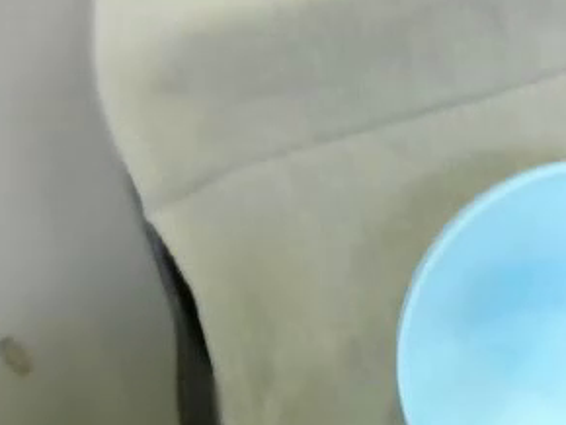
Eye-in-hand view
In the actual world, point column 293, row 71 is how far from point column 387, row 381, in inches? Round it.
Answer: 4 inches
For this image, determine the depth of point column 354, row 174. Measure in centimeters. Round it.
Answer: 23 centimeters
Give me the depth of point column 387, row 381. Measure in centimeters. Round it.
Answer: 23 centimeters
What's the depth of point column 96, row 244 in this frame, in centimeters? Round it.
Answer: 25 centimeters
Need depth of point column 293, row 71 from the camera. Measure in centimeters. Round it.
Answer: 22 centimeters
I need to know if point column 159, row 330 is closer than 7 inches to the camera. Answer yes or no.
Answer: no
